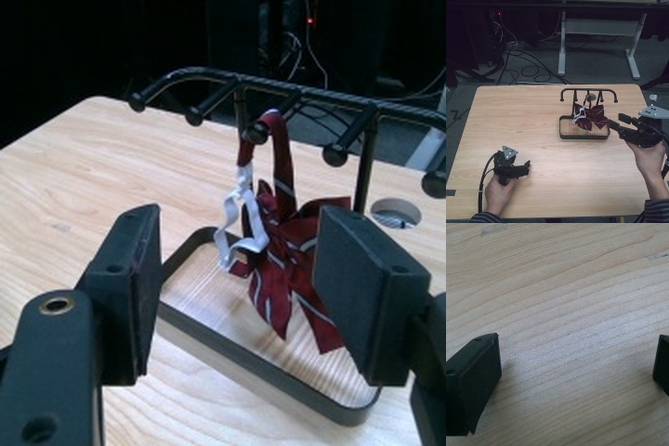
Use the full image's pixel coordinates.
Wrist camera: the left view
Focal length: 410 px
> Need the closer of the point at [348, 121] and the black rack at [333, 97] to the camera.
the black rack at [333, 97]
> How far is the point at [216, 25] from where the picture was taken?
about 61.8 inches
> Along the viewing direction, how far away is the point at [285, 335]?
about 12.2 inches
> the depth at the point at [380, 340]?
about 3.1 inches
> how far away is the black rack at [333, 97] from the point at [235, 160]
about 11.6 inches
> Estimate the real-world distance between the point at [348, 121] and the point at [75, 220].
about 59.7 inches
> What's the camera depth reading for the point at [296, 92]?
about 9.5 inches
> Estimate how far the point at [285, 335] lies from the point at [296, 92] in the physical scene.
about 7.0 inches
